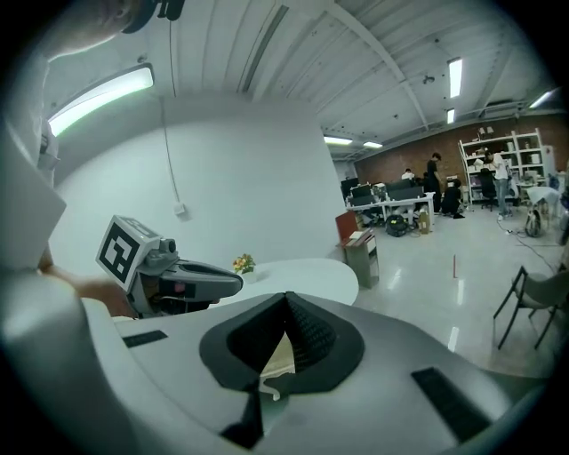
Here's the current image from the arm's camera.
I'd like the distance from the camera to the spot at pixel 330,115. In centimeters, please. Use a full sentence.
The distance between the lens and the spot at pixel 330,115 is 226 cm.

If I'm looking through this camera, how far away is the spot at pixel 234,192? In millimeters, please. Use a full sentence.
The camera is separated from the spot at pixel 234,192 by 1192 mm.

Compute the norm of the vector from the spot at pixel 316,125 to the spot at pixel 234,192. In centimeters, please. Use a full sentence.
As the crow flies, the spot at pixel 316,125 to the spot at pixel 234,192 is 166 cm.

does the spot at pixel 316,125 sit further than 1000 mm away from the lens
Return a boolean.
true

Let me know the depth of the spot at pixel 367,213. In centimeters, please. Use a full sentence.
The camera is separated from the spot at pixel 367,213 by 406 cm.

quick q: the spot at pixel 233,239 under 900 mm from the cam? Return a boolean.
false

